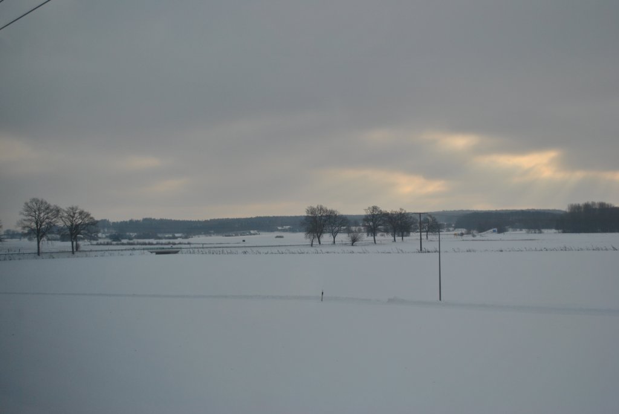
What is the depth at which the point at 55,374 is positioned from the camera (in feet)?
35.1

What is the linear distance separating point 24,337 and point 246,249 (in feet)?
167

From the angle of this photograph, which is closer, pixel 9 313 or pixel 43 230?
pixel 9 313

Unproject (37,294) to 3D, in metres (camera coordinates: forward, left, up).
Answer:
(26.52, 17.81, -5.71)

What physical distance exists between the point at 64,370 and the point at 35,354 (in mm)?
2194

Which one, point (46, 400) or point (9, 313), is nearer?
point (46, 400)

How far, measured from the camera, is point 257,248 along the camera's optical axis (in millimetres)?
66750

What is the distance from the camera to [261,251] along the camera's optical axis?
59750mm

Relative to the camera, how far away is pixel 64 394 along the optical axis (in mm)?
9328

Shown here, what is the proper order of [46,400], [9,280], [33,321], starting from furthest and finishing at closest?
1. [9,280]
2. [33,321]
3. [46,400]

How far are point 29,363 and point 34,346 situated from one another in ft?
6.71

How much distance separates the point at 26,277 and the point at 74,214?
42393mm

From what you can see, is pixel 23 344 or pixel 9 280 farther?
pixel 9 280

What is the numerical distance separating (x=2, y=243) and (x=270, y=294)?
72.3 m

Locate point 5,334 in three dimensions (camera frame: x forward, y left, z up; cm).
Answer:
(1473, 1109, -465)

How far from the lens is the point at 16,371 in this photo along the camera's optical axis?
422 inches

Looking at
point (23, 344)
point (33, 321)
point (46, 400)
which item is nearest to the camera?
point (46, 400)

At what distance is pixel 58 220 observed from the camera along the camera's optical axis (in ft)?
236

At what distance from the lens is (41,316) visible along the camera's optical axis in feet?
60.7

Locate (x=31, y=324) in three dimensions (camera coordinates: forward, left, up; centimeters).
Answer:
(1681, 1155, -487)

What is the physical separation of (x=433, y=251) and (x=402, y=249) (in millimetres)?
7294

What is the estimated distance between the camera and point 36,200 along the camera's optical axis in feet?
221

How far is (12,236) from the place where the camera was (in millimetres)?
78688
